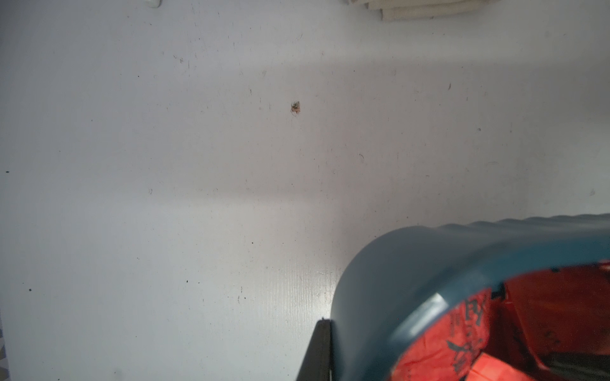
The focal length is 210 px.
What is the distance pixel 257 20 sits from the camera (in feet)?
0.662

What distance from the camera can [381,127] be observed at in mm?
202

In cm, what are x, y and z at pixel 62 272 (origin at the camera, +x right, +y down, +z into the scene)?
(-27.4, 7.8, 23.3)

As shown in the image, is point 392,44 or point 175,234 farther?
point 175,234

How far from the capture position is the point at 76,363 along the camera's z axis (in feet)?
0.785

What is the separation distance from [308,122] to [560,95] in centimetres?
22.9

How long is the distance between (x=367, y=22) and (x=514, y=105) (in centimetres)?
15.2

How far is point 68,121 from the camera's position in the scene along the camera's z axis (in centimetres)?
22.1

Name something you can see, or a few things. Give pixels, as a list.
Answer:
- box wall (412, 280)

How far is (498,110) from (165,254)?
0.352m

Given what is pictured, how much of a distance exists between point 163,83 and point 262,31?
0.363ft

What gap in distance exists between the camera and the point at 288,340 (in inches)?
8.77

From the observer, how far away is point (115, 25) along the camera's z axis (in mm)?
212

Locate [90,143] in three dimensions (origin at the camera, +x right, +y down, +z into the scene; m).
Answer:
(-0.232, -0.052, 0.222)

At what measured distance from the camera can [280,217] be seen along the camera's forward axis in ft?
0.699

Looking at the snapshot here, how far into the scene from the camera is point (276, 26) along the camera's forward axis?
0.659ft

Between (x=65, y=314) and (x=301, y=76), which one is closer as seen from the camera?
(x=301, y=76)
